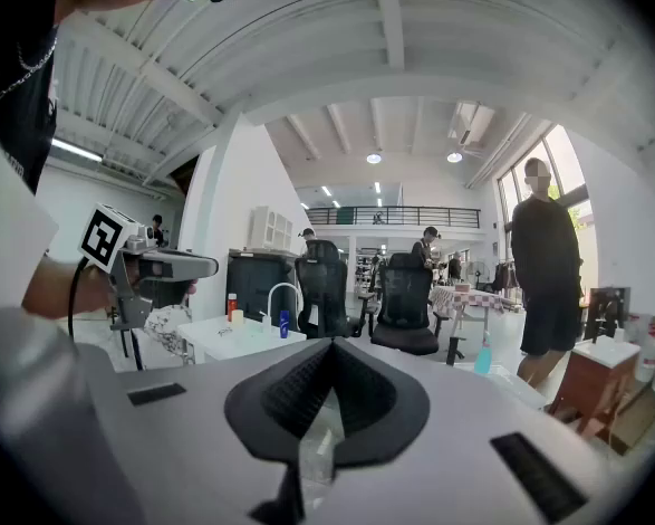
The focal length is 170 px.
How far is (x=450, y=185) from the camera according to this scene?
5.638 metres

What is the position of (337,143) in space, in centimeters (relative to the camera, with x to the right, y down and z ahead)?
(40.6, -511.7, 629.5)

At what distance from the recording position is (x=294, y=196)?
4.128 metres

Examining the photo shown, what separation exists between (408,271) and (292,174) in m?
7.916

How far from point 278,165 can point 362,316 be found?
3539 mm

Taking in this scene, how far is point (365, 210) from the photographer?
6.942 m

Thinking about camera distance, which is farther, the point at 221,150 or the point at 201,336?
the point at 221,150

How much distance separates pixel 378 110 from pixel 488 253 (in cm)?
627.8

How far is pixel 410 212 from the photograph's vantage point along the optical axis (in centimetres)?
627.6

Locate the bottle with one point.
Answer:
[484, 355]

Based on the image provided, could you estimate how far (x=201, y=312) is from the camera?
118.8 centimetres

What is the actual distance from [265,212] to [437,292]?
3173 mm

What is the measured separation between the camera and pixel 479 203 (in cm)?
520.3

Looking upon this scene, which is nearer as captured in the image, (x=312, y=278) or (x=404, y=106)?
(x=312, y=278)

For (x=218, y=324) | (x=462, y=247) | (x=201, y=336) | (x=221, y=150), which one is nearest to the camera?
(x=201, y=336)

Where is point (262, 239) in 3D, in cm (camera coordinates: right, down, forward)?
(-109.6, -38.2, 273.7)

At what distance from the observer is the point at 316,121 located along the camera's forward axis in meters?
5.177

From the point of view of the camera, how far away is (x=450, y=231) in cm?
563.7
